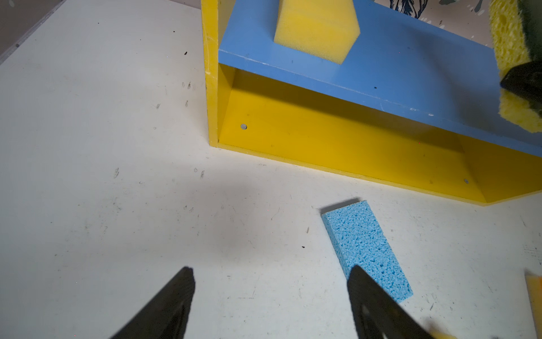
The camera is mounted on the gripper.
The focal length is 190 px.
Which of the light-blue sponge at column 366, row 247 and the spot at column 176, row 324 is at the greater distance from the camera?
the light-blue sponge at column 366, row 247
The light-blue sponge at column 366, row 247 to the bench at column 87, row 147, how far in centimetres?
37.4 centimeters
I need to know: is the bench at column 87, row 147 over 50 centimeters from the camera?
no
Judging from the image, how far is the spot at column 105, row 264 from the spot at column 68, row 315 in centimetres?
4.2 centimeters
i need the depth for the spot at column 429, row 104
Report lengths in centimetres.
19.6 centimeters
Is the spot at column 300, row 163 or is the spot at column 68, row 315 the farther one from the camera?
the spot at column 300, row 163
